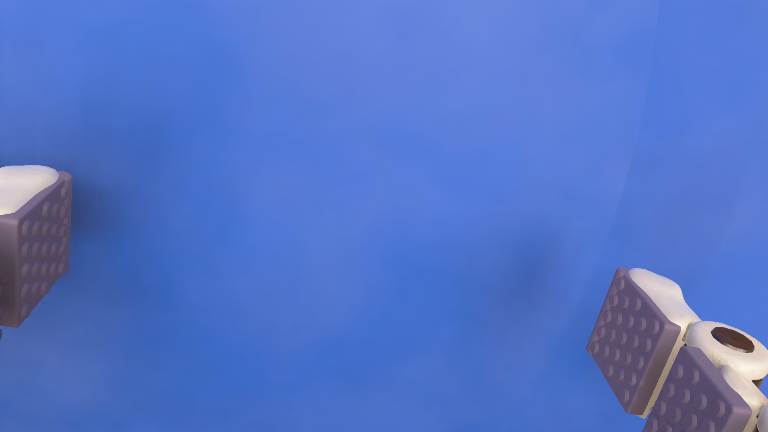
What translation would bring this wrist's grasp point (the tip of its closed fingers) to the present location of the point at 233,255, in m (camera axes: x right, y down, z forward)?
(-0.028, -0.002, 0.012)

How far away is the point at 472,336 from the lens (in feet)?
0.604

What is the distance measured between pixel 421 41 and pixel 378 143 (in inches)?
0.96

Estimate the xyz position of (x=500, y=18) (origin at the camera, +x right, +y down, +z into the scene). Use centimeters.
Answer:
(2.5, -4.3, 15.0)

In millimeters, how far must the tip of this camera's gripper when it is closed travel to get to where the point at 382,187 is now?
23

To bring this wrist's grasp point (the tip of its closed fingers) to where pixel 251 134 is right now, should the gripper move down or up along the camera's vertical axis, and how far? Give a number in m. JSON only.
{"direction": "up", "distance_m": 0.029}

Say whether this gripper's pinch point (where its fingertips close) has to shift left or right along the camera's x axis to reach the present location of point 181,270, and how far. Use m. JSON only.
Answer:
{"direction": "left", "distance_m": 0.040}

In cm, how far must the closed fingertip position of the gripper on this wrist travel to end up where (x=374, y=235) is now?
1.9

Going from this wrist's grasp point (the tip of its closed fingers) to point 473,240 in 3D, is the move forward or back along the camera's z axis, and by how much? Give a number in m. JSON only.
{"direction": "forward", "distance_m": 0.023}

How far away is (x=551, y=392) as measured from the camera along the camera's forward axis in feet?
0.637

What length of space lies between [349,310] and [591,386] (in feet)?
0.242

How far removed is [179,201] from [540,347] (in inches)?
4.08

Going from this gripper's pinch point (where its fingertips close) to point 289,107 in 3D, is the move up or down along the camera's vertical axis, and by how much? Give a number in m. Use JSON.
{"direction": "up", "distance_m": 0.035}

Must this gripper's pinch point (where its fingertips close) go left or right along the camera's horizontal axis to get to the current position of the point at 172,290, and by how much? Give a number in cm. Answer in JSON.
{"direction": "left", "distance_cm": 4.2}

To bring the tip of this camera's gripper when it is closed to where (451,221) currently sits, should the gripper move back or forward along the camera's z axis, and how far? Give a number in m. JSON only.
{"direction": "forward", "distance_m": 0.019}

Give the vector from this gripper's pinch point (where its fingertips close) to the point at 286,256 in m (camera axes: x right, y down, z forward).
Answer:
(-0.016, -0.001, 0.015)

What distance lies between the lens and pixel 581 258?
0.180 meters

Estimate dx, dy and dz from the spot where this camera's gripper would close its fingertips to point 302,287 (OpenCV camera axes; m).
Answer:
(-0.013, 0.006, 0.019)

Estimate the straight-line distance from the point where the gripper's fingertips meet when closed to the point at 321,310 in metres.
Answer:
0.027

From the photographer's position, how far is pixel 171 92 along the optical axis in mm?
143
